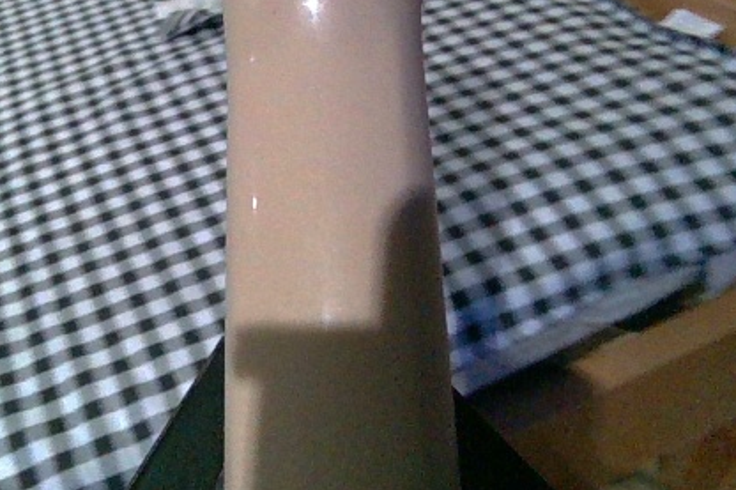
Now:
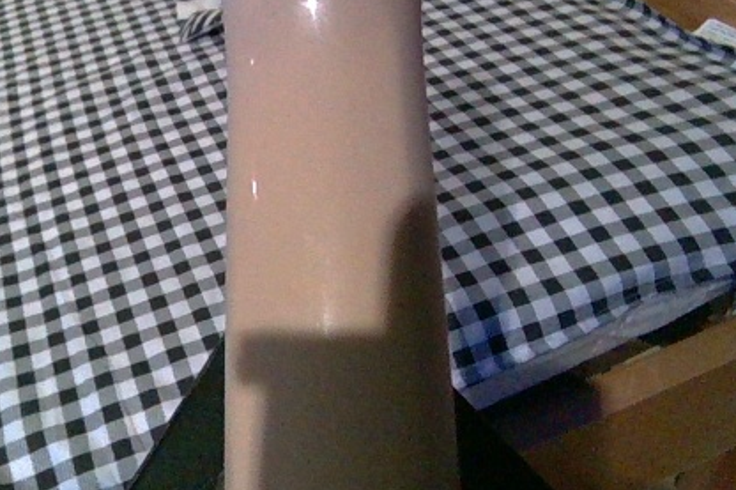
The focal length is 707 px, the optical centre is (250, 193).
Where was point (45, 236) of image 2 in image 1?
[24, 237]
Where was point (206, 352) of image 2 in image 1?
[186, 348]
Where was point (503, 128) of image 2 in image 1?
[478, 120]
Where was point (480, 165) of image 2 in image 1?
[454, 157]
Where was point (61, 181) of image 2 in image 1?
[40, 182]
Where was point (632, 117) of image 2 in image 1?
[603, 107]
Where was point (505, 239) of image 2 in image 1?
[479, 229]
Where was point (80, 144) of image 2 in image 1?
[60, 145]
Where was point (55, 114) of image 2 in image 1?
[35, 115]
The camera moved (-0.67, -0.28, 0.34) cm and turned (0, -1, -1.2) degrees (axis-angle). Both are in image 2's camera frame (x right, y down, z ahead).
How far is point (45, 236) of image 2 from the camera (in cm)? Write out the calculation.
In image 1: (24, 237)
Lens distortion: small
Without the rotation = (24, 237) rotated by (0, 1, 1.2) degrees = (37, 232)
Shift in x = 37 - 45 = -8 px, too small to triangulate
Depth by eye ≈ 48.8 cm
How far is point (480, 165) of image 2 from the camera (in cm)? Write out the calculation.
In image 1: (454, 157)
Lens distortion: small
Without the rotation = (454, 157) rotated by (0, 1, 1.2) degrees = (468, 161)
Shift in x = 468 - 480 = -12 px
Pixels from centre = 468 - 250 = 218 px
Depth = (focal length * move right - pixels from centre * move ahead) / shift = (707 * (-0.67) - 218 * 0.34) / (-12) = (-473.69 - 74.12) / (-12) = -547.81 / (-12) = 45.7 cm
